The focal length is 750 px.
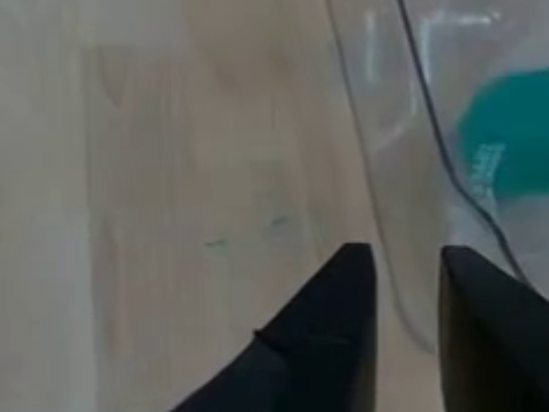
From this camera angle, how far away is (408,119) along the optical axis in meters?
0.335

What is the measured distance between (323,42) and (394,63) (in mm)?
35

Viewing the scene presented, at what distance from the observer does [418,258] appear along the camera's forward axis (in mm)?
313

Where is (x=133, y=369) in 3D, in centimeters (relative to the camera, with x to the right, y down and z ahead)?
(-4.9, 5.7, 27.7)

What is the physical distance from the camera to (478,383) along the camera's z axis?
0.083 meters

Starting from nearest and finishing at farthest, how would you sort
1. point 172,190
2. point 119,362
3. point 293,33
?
point 119,362, point 172,190, point 293,33

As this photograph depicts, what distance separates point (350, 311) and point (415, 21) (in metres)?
0.297

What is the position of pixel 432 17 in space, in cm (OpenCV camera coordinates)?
(7.7, -9.2, 35.8)

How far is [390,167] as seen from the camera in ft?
1.065

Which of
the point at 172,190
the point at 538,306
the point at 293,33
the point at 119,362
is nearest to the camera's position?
the point at 538,306

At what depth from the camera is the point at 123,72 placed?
0.316m

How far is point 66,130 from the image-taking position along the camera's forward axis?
0.991ft

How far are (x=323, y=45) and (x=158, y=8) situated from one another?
0.245 feet

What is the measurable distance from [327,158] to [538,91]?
0.091 m

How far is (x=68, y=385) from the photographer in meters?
0.271

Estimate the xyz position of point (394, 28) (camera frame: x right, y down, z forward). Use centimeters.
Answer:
(5.8, -8.4, 35.0)

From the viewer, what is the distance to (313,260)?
0.304 m

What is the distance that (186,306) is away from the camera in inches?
11.35

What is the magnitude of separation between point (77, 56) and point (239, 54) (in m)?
0.068

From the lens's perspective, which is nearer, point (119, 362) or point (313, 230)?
point (119, 362)

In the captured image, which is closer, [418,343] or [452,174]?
[418,343]

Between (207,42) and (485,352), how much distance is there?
268 millimetres

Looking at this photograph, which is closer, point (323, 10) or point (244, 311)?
point (244, 311)
